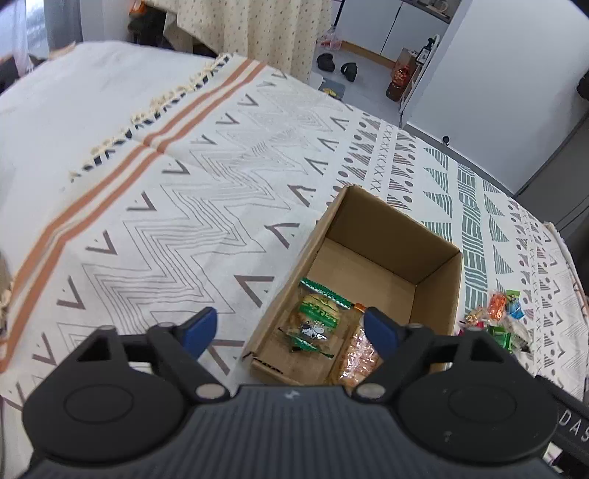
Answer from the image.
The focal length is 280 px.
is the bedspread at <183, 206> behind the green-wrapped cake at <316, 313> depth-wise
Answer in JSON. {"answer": true}
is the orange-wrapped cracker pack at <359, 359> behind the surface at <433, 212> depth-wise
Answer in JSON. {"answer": false}
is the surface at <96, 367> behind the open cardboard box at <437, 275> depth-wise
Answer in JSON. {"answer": false}
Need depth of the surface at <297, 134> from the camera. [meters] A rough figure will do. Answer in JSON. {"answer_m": 0.49}
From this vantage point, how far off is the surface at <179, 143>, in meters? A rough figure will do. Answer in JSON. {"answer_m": 0.41}
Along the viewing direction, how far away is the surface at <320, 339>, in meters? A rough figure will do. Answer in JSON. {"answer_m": 0.26}
